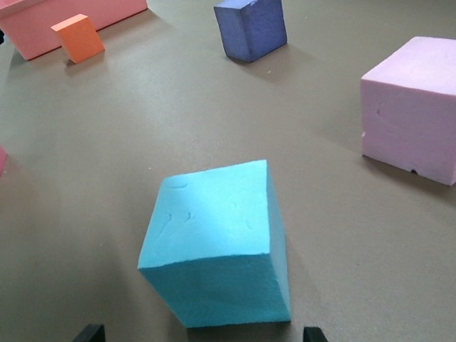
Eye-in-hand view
If a laser pointer held at the orange cube at (77, 34) put its dot on the block at (213, 257), in which direction across the image was it shining, left or right? -> Right.
Sweeping across the picture rightward, which of the orange cube at (77, 34) or the purple cube at (251, 25) gets touched last? -> The purple cube.
Of the block at (213, 257) and the purple cube at (251, 25), is the purple cube at (251, 25) the one that isn't nearer the camera? -> Yes.
A robot reported the block at (213, 257) as the less distant object compared with the purple cube at (251, 25). Was that report accurate? -> Yes.
